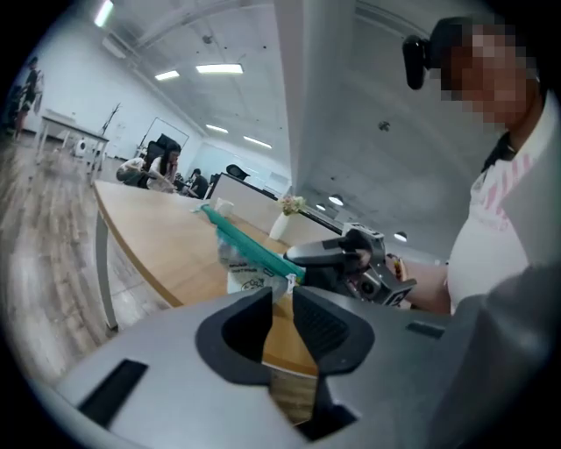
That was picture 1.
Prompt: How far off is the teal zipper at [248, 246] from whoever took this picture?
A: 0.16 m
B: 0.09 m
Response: A: 0.16 m

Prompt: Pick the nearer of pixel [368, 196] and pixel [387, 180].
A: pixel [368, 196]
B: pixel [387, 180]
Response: B: pixel [387, 180]

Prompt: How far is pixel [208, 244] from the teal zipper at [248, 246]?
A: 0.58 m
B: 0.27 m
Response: B: 0.27 m

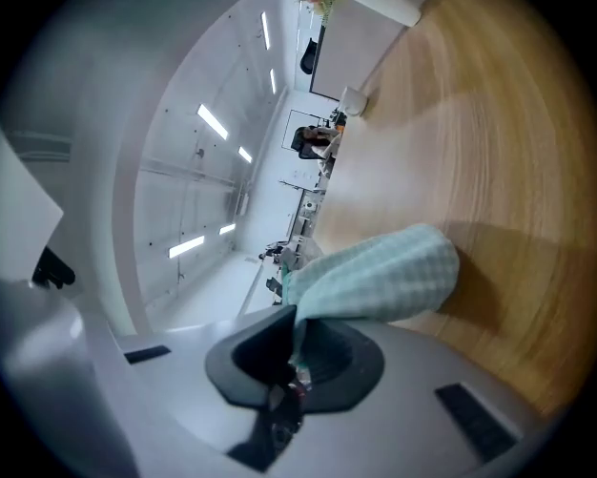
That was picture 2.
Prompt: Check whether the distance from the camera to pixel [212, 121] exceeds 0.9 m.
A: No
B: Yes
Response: B: Yes

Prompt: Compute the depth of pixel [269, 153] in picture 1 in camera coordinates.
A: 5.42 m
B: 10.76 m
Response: A: 5.42 m

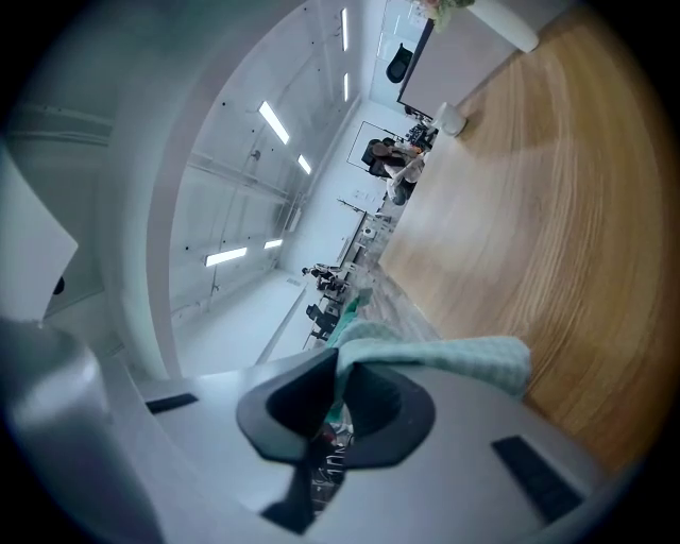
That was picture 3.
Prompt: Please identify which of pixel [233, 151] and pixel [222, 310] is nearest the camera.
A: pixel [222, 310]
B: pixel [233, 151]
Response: B: pixel [233, 151]

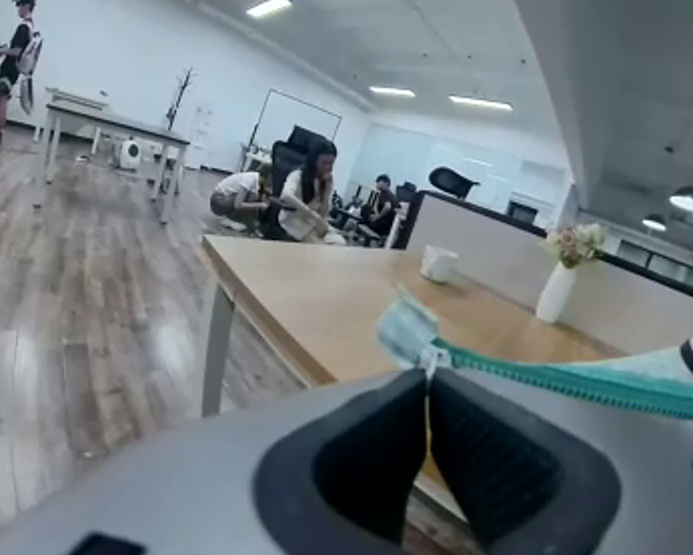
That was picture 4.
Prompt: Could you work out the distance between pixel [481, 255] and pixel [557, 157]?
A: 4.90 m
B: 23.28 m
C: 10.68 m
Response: A: 4.90 m

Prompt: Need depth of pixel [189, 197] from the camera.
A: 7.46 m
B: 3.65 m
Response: B: 3.65 m

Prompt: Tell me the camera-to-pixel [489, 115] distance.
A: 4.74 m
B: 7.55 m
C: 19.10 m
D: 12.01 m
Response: A: 4.74 m

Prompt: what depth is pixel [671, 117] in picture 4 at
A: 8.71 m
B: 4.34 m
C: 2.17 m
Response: C: 2.17 m

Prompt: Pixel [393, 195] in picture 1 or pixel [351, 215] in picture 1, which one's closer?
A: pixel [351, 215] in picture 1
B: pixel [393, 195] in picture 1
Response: B: pixel [393, 195] in picture 1

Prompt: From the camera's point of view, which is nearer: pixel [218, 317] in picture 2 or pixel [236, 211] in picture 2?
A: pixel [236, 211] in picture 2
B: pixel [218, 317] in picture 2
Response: B: pixel [218, 317] in picture 2

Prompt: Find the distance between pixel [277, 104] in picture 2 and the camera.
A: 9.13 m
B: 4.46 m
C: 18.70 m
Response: B: 4.46 m

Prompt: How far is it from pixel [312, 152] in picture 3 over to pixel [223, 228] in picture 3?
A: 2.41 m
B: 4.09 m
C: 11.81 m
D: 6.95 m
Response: B: 4.09 m

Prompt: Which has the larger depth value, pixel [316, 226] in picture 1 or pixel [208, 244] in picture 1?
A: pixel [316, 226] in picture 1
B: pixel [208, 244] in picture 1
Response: A: pixel [316, 226] in picture 1

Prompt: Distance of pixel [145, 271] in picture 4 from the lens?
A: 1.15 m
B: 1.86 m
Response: B: 1.86 m

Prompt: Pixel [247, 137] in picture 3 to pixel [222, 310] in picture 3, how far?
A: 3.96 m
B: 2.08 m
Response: A: 3.96 m

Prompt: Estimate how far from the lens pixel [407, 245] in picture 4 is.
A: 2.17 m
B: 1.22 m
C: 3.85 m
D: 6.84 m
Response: B: 1.22 m

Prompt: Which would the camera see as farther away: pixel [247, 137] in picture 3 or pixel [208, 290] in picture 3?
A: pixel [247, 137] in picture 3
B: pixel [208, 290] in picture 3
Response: B: pixel [208, 290] in picture 3

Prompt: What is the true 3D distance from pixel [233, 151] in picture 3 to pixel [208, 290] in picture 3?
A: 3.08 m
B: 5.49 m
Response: A: 3.08 m

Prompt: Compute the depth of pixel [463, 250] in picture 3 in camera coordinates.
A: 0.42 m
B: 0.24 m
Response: B: 0.24 m

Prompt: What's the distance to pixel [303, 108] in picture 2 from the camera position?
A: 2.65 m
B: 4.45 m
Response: B: 4.45 m

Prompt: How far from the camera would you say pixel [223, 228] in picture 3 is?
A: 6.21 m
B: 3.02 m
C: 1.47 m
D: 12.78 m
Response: B: 3.02 m

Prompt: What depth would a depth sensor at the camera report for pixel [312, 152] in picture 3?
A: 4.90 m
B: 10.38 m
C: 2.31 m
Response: A: 4.90 m

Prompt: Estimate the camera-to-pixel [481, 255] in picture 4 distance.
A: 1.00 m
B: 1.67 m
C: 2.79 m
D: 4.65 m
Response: A: 1.00 m

